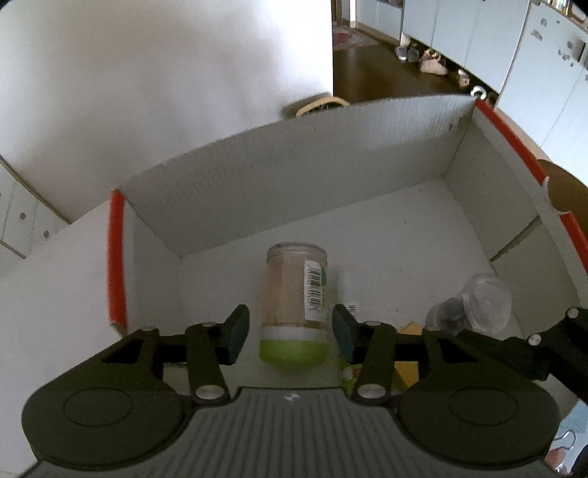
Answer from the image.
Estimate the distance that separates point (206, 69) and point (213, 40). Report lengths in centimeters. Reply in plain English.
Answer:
The estimated distance from point (213, 40) to point (206, 69) is 10.6 cm.
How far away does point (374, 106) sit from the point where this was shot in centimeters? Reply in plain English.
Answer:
Point (374, 106) is at a depth of 15.1 cm.
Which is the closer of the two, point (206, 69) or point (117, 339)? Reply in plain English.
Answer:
Looking at point (206, 69) and point (117, 339), what sits nearer the lens is point (117, 339).
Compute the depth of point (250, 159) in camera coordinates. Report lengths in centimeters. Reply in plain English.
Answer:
The camera is separated from point (250, 159) by 16.2 cm.
